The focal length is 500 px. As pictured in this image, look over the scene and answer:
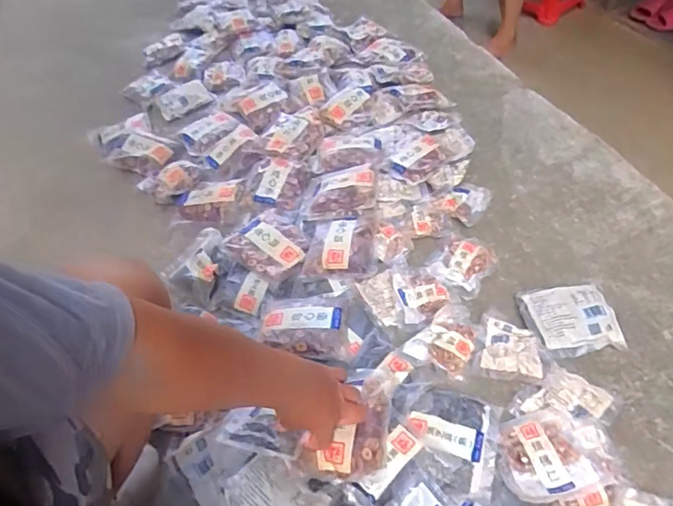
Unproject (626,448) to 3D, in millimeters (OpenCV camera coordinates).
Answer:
(389, 262, 669)

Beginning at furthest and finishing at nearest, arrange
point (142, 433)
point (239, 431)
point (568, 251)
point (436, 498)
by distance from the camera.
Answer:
point (568, 251) > point (239, 431) > point (436, 498) > point (142, 433)

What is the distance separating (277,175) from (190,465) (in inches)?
22.96

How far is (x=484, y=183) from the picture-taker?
1016mm

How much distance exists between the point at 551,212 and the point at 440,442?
49.9 cm

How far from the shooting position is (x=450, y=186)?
3.262ft

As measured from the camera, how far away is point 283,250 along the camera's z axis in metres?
0.928

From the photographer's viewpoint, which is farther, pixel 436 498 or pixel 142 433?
pixel 436 498

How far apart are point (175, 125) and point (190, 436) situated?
863mm

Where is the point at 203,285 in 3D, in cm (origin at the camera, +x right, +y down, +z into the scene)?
(-24.6, 5.9, 91.9)

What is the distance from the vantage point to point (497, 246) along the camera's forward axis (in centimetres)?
91.0

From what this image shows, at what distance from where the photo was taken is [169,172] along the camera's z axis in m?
1.125

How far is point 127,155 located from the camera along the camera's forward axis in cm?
119.1

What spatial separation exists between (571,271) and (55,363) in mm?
791

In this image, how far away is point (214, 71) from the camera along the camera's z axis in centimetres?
139.3

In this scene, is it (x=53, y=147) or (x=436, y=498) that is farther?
(x=53, y=147)

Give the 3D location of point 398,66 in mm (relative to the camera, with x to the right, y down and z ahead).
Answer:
(155, -462, 1240)

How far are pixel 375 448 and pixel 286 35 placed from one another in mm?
1153

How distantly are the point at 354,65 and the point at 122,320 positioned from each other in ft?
3.552

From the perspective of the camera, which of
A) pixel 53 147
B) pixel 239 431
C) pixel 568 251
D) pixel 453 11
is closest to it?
pixel 239 431

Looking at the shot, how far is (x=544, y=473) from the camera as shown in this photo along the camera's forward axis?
0.646 meters

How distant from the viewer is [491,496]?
63.8 cm

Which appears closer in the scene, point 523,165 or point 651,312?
point 651,312
